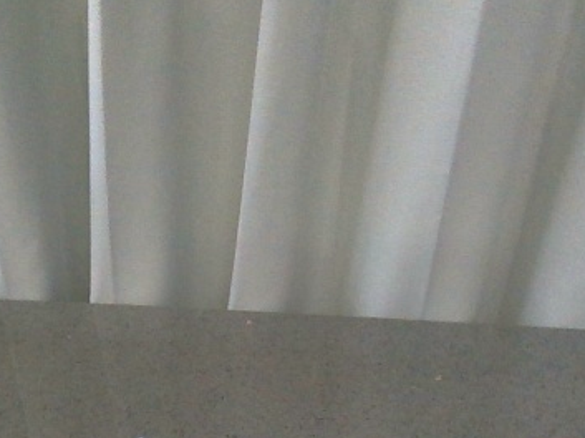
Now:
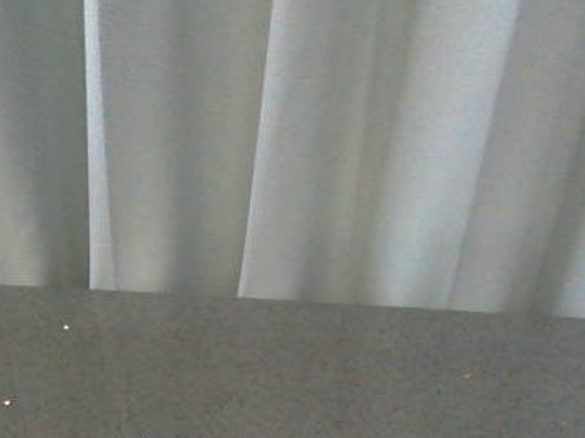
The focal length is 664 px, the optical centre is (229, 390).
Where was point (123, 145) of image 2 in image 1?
[122, 169]
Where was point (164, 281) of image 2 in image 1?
[160, 295]
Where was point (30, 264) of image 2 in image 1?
[35, 281]
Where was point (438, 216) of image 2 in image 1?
[411, 233]
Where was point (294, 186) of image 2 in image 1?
[279, 207]
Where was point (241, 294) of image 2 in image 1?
[231, 307]
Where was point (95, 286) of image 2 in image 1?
[95, 300]
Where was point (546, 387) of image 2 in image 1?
[510, 387]
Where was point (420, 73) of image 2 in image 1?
[391, 105]
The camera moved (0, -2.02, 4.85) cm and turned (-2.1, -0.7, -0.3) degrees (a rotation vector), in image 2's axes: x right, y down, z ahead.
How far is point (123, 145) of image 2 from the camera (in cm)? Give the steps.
Match in image 1: (122, 169)
Lens distortion: small
Corrected for the turn = (122, 169) rotated by (2.1, 0.7, 0.3) degrees = (130, 142)
Parallax in x = 130 - 123 = 7 px, too small to triangulate
Depth ≈ 59.1 cm
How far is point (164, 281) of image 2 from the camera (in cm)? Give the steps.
Match in image 1: (160, 295)
Lens distortion: small
Corrected for the turn = (160, 295) rotated by (2.1, 0.7, 0.3) degrees = (168, 270)
Parallax in y = 270 - 281 = -11 px
Pixels from centre = 270 - 390 = -120 px
Depth = (focal length * move down - pixels from centre * move ahead) / parallax = (664 * (-2.02) - (-120) * 4.85) / (-11) = (-1341.28 - (-582)) / (-11) = -759.28 / (-11) = 69.0 cm
